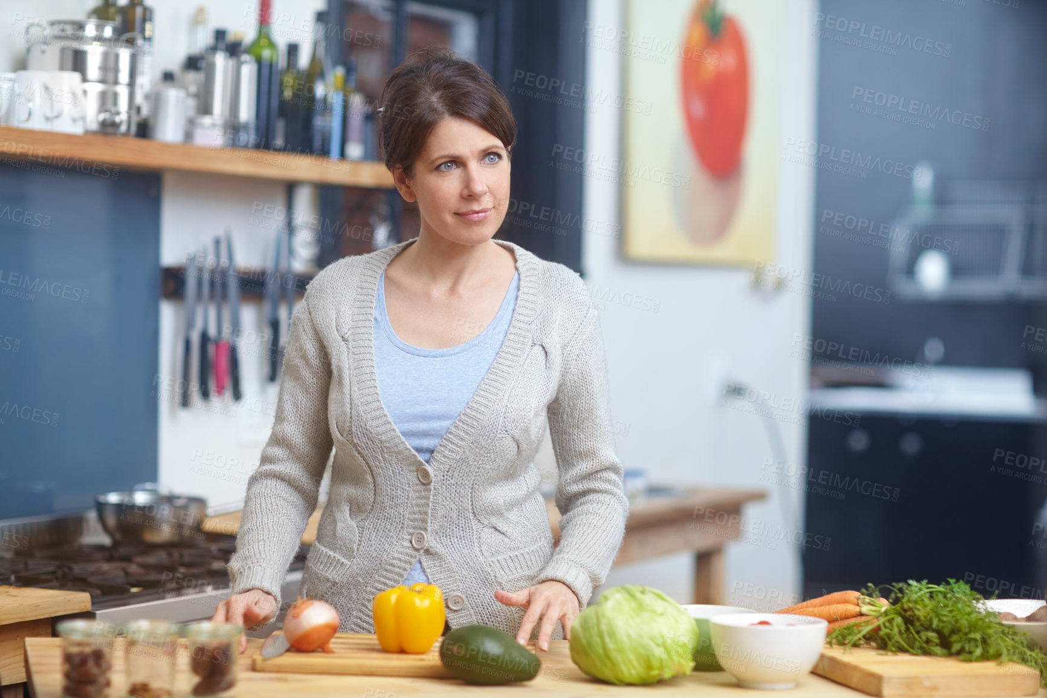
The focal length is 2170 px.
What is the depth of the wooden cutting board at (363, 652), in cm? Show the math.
Edges: (252, 654), (443, 662)
Actual span ~ 22.1 cm
Apparent span = sqrt((443 - 252)**2 + (662 - 654)**2) = 191 px
Depth = focal length * actual span / apparent span = 2170 * 22.1 / 191 = 251.1 cm
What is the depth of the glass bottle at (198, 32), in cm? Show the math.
Edges: (200, 5), (197, 54)
Actual span ~ 9.1 cm
Apparent span = sqrt((200 - 197)**2 + (54 - 5)**2) = 49 px
Depth = focal length * actual span / apparent span = 2170 * 9.1 / 49 = 403.0 cm
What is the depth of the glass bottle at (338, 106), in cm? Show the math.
Edges: (339, 65), (336, 158)
Actual span ~ 18.8 cm
Apparent span = sqrt((339 - 336)**2 + (158 - 65)**2) = 93 px
Depth = focal length * actual span / apparent span = 2170 * 18.8 / 93 = 438.7 cm
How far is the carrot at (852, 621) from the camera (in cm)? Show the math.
Edges: (826, 633), (872, 616)
Actual span ~ 5.9 cm
Apparent span = sqrt((872 - 826)**2 + (633 - 616)**2) = 49 px
Depth = focal length * actual span / apparent span = 2170 * 5.9 / 49 = 261.3 cm
